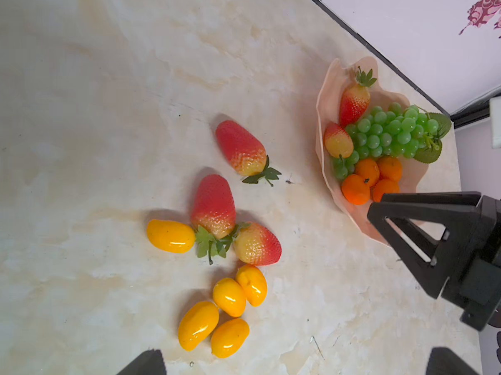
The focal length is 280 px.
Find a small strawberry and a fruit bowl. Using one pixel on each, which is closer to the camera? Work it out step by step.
Small strawberry: pixel (257, 247), depth ~ 27.0 cm
Fruit bowl: pixel (354, 213), depth ~ 38.6 cm
Compare the depths: 27.0 < 38.6
Closer: small strawberry
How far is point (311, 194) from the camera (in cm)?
37.0
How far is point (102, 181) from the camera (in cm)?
22.1
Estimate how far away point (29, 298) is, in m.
0.185
